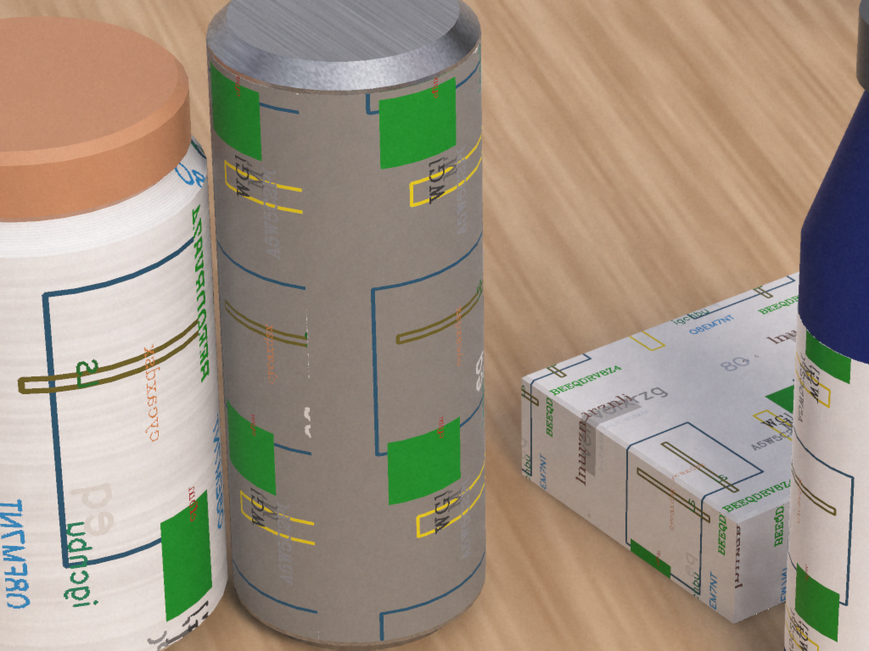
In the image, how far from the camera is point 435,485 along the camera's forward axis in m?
0.735

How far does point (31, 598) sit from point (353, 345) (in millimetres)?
83

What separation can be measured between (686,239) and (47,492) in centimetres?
24.1

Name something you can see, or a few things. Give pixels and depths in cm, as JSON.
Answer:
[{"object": "box", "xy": [681, 444], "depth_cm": 77.1}]

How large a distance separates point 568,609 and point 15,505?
12.2 centimetres

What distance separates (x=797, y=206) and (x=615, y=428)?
0.160 m

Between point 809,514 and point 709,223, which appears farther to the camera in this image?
point 709,223

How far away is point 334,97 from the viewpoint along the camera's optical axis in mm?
685

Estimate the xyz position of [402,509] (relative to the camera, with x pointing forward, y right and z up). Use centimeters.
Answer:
(73.3, -0.6, -3.7)

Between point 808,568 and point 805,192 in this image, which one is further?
point 805,192

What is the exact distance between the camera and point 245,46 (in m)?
0.694

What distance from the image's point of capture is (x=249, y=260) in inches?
28.02

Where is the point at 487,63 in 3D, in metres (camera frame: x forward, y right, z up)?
(0.994, 0.014, 0.071)

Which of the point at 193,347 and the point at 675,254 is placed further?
the point at 675,254

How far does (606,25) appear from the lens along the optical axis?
1.015 meters

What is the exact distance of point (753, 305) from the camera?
82.2cm

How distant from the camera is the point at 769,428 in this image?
77.6cm

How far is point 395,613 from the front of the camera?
0.744 meters
